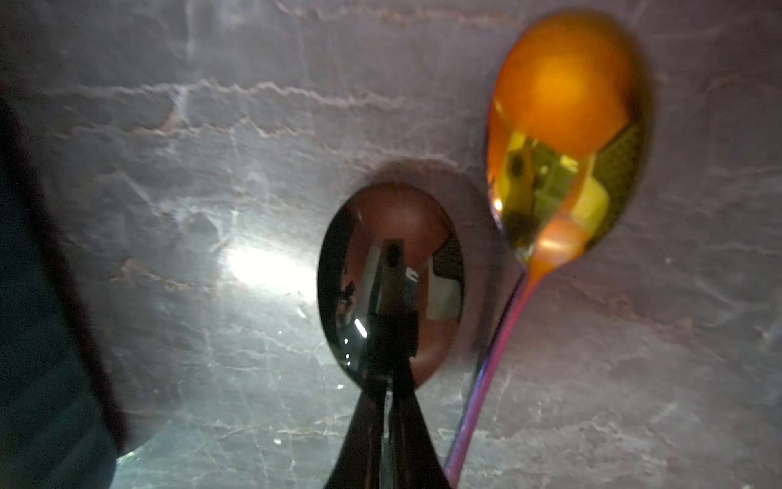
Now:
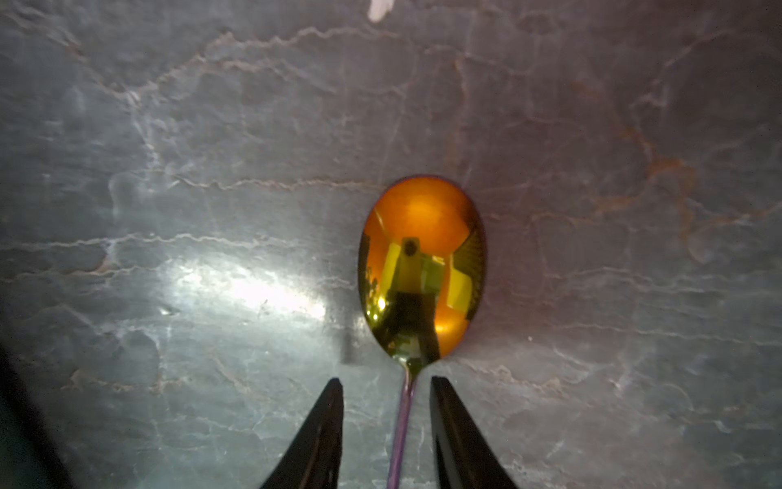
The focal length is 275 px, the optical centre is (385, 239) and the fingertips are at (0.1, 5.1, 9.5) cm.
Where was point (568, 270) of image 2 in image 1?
[741, 165]
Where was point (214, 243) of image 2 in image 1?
[302, 98]
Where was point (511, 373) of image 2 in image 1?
[633, 306]
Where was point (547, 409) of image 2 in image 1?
[667, 359]
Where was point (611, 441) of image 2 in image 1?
[738, 409]
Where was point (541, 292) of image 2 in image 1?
[698, 195]
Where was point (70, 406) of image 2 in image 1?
[118, 303]
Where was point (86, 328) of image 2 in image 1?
[143, 205]
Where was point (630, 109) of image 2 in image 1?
out of view
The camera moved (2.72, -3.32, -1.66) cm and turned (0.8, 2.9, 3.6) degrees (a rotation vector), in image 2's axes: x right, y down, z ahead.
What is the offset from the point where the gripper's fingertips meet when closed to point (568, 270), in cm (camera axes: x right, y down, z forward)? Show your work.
In image 1: (741, 165)
Lens distortion: small
With the camera's turn undone = (741, 165) rotated by (-0.8, -2.9, -3.6) degrees = (700, 153)
Disparity in x = 700 - 568 = 132 px
Pixels from centre = 700 - 385 = 315 px
Depth = (focal length * move right - pixels from centre * move ahead) / disparity = (275 * 2.72 - 315 * (-1.66)) / 132 = (748 - (-522.9)) / 132 = 1270.9 / 132 = 9.6 cm
Right of the camera = (x - centre x) * depth / focal length = (568 - 385) * 9.6 / 275 = 6.4 cm
Down from the camera = (y - centre y) * depth / focal length = (270 - 239) * 9.6 / 275 = 1.1 cm
Offset = (right, down, depth) - fingertips = (6.4, 1.1, 9.6) - (0.1, 5.1, 9.5) = (6.3, -4.0, 0.1) cm
Is that point where the fingertips would close? no
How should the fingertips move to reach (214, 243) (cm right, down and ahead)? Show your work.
In image 1: (302, 98)
Lens distortion: small
With the camera's turn undone = (302, 98) rotated by (-0.8, -2.9, -3.6) degrees = (278, 106)
Disparity in y = 106 - 243 = -137 px
Pixels from centre = 106 - 239 = -133 px
Depth = (focal length * move down - pixels from centre * move ahead) / disparity = (275 * (-3.32) - (-133) * (-1.66)) / (-137) = (-913 - 220.78) / (-137) = -1133.78 / (-137) = 8.3 cm
Right of the camera = (x - centre x) * depth / focal length = (214 - 385) * 8.3 / 275 = -5.2 cm
Down from the camera = (y - centre y) * depth / focal length = (243 - 239) * 8.3 / 275 = 0.1 cm
Offset = (right, down, depth) - fingertips = (-5.2, 0.1, 8.3) - (0.1, 5.1, 9.5) = (-5.3, -5.0, -1.2) cm
Is that point where the fingertips would close? no
